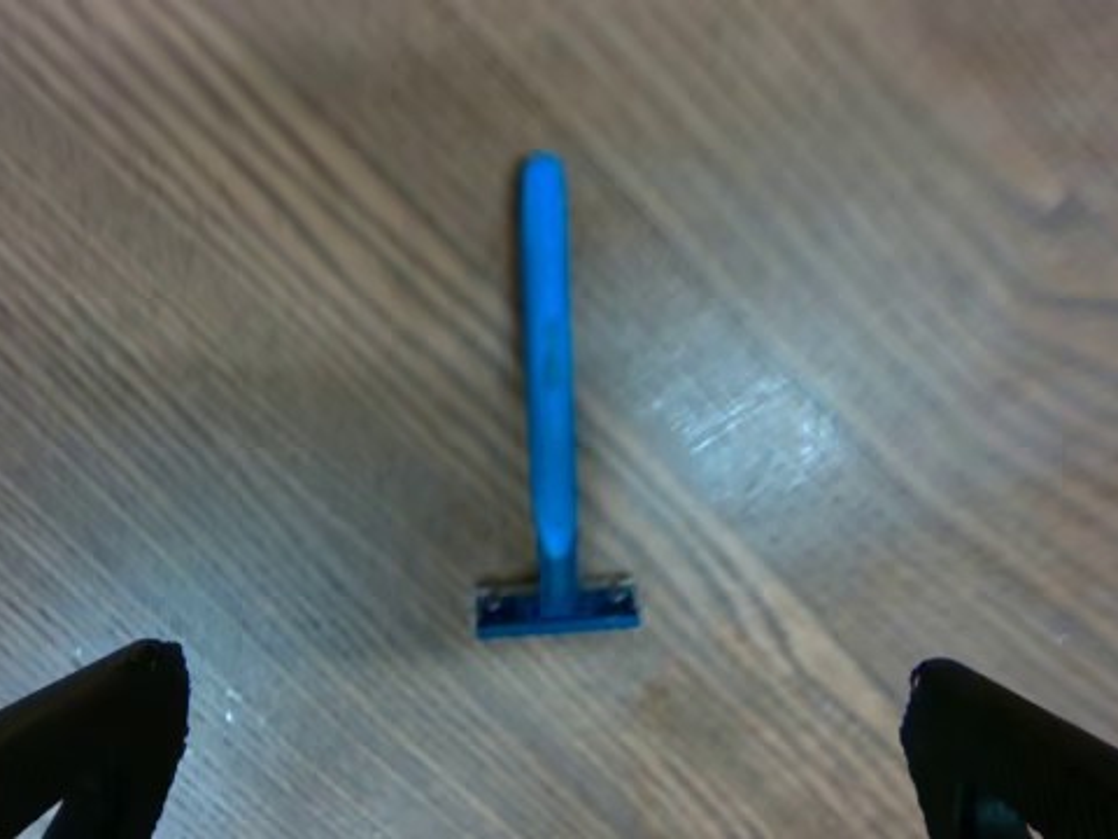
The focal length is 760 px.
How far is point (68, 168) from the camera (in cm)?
17.3
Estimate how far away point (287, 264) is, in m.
0.18
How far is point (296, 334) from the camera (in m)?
0.18
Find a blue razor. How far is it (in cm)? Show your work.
Position in the image: (564, 604)
Edges: (527, 157), (558, 632)
Apparent span = sqrt((558 - 527)^2 + (632 - 157)^2) = 476 px
Real span ≈ 11.1 cm
Depth = focal length * real span / apparent span = 760 * 11.1 / 476 = 17.7 cm
